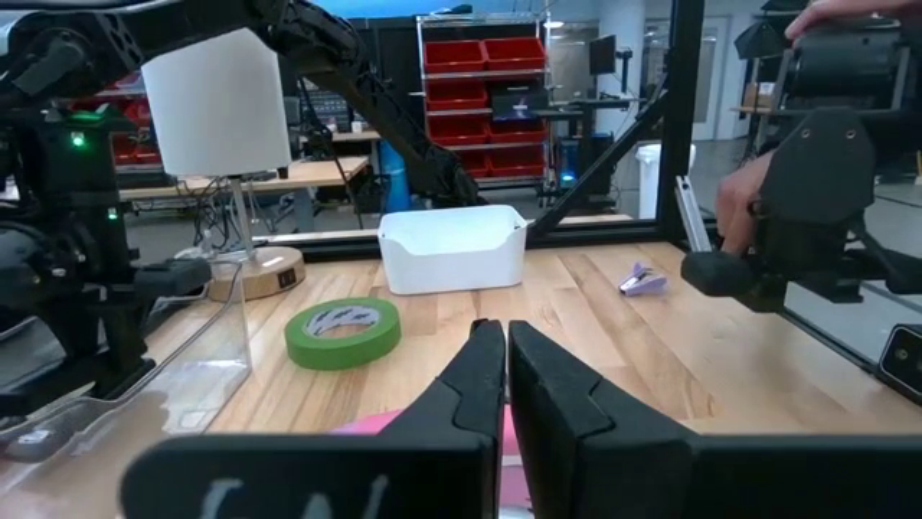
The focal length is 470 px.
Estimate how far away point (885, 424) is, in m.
0.35
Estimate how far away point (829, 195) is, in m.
0.32
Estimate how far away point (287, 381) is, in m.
0.44
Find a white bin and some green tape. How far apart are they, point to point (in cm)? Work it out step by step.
White bin: at (466, 260), depth: about 60.2 cm
Green tape: at (319, 352), depth: about 45.0 cm
Offset in the image plane: about 16.9 cm
Depth offset = 60.2 - 45.0 = 15.2 cm
Straight-line distance = sqrt(offset in the image plane^2 + depth offset^2) = sqrt(16.9^2 + 15.2^2) = 22.7 cm
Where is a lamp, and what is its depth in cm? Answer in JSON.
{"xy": [212, 84], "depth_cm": 54.0}
